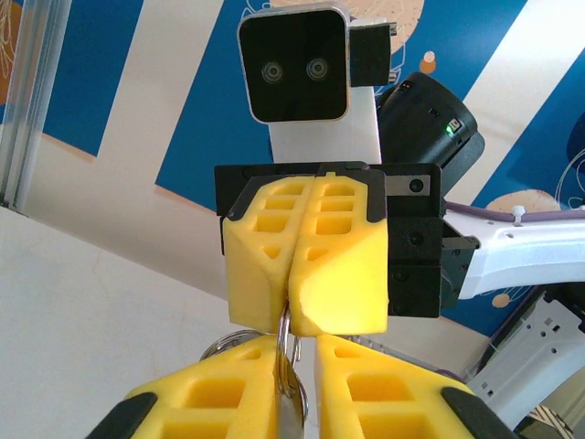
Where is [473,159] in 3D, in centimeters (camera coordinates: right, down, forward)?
(12.1, -4.0, 23.9)

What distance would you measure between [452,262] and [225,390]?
22.5 cm

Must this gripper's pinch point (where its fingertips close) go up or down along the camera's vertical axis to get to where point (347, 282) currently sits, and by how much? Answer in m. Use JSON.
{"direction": "up", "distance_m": 0.018}

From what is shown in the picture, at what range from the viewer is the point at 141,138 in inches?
24.89

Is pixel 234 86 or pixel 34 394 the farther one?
pixel 234 86

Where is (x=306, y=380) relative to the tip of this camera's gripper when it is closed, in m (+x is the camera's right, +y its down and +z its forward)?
(0.021, 0.233, 0.502)

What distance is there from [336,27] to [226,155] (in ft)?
1.737

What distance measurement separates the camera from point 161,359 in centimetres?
50.0

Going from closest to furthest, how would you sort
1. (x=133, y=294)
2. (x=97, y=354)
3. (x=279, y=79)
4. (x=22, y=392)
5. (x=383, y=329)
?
(x=383, y=329)
(x=279, y=79)
(x=22, y=392)
(x=97, y=354)
(x=133, y=294)

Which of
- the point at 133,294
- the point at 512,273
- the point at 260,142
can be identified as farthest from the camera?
the point at 260,142

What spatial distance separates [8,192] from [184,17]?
444 mm

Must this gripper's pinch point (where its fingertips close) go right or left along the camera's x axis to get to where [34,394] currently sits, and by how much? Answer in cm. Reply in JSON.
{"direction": "left", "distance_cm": 28.4}

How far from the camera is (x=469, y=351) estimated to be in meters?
0.805

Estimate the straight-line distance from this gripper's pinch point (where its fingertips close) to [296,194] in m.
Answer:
0.058

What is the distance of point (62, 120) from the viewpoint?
0.621 m

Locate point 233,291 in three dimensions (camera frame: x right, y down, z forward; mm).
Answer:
(-18, 21, 106)

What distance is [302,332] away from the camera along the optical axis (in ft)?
0.285

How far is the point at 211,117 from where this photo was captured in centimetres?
61.8

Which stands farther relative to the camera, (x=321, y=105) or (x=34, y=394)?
(x=34, y=394)

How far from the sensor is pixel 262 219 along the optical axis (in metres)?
0.114

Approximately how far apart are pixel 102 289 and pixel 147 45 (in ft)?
1.299

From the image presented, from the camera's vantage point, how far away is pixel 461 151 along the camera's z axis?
22.6 cm

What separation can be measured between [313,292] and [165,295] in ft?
1.913

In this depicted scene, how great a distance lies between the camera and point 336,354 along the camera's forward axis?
0.260ft

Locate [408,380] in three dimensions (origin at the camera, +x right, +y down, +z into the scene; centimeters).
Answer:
(2.2, 3.1, 6.8)

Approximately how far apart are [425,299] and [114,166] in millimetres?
640

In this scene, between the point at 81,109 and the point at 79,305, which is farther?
the point at 81,109
